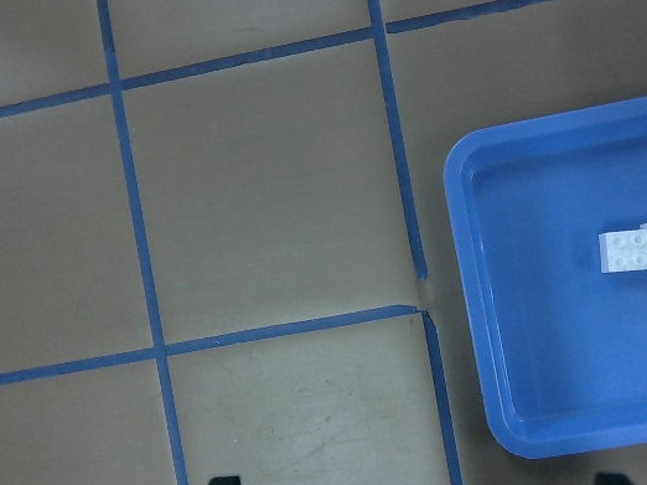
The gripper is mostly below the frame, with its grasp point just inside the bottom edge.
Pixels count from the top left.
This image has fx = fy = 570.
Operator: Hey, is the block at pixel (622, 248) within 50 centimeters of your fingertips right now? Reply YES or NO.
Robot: YES
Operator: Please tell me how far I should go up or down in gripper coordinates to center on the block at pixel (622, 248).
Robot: up by 4.7 centimeters
